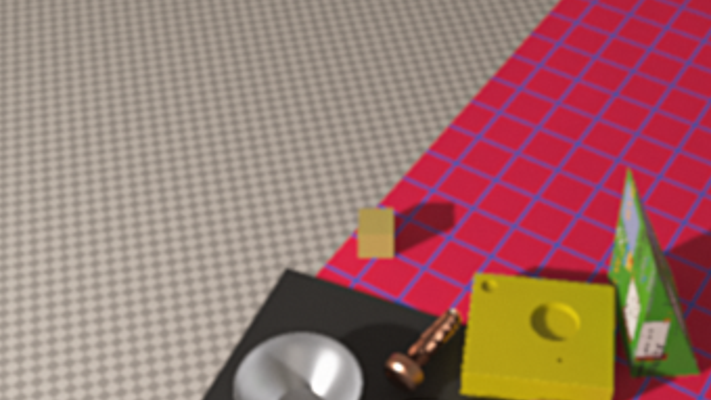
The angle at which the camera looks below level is 46°.
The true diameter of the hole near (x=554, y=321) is 49 mm.
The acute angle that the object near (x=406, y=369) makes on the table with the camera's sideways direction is 52°.
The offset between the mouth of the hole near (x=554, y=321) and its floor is 9 mm.
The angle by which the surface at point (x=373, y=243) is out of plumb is 2°.
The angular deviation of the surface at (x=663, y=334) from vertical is 0°.
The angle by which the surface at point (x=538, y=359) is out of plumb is 90°.
